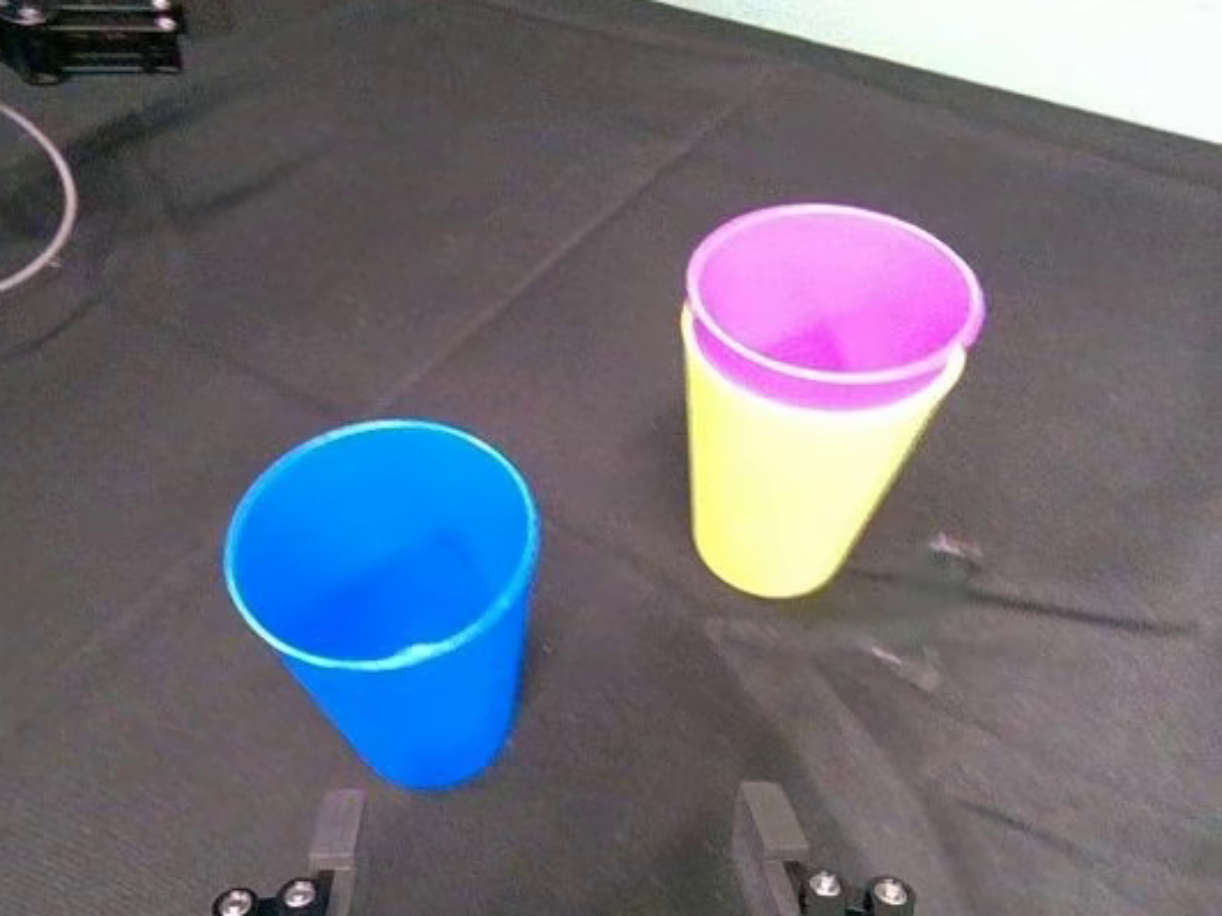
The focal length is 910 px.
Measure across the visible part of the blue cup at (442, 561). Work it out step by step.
Physical size: about 5.9 cm
Endpoints: (300, 682), (527, 490)
Apparent size = sqrt((527 - 300)^2 + (682 - 490)^2) = 297 px
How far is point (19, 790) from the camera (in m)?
0.245
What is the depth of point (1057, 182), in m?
0.381
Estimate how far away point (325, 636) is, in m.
0.231
